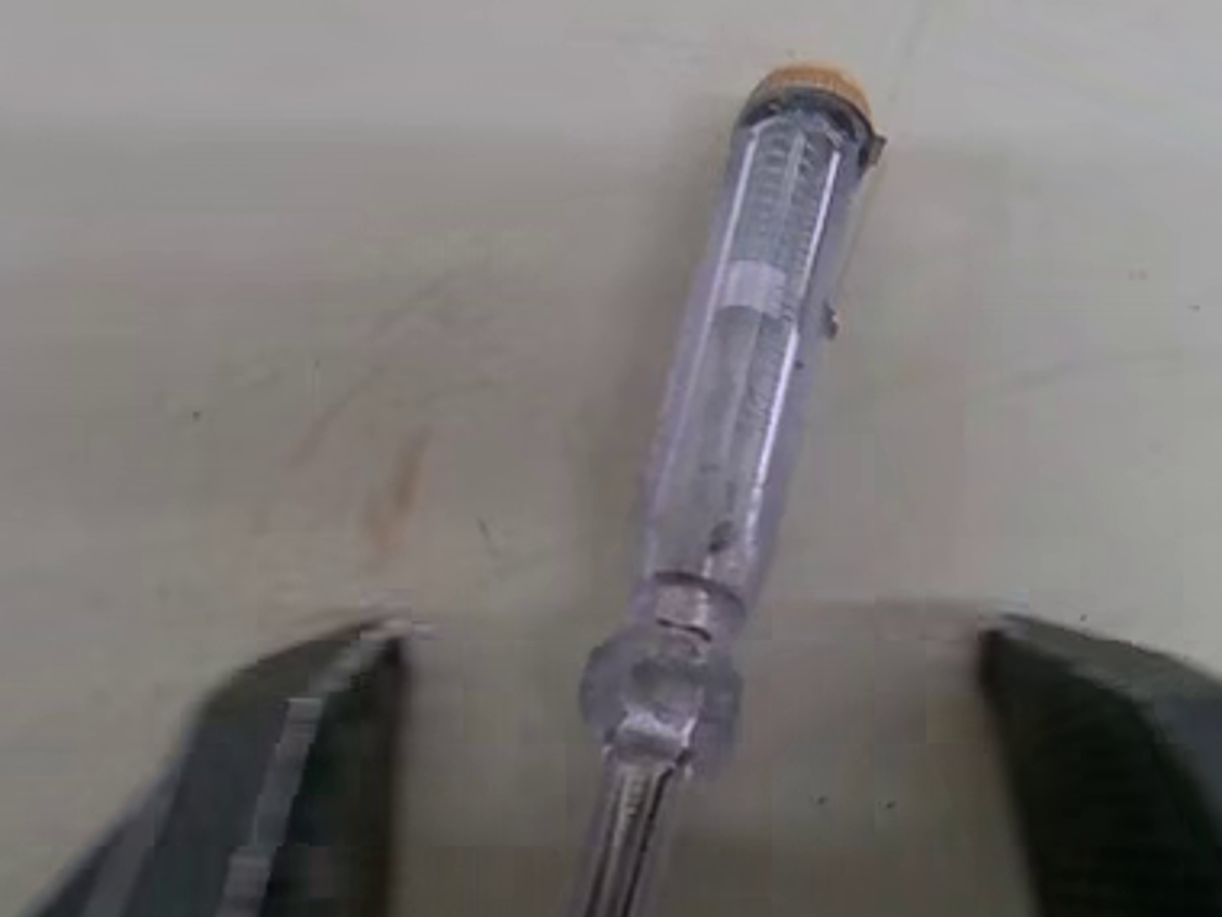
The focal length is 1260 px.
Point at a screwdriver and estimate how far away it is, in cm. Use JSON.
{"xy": [664, 683], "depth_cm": 9.7}
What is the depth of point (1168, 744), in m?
0.07
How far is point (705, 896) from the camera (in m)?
0.09
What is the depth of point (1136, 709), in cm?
7.9
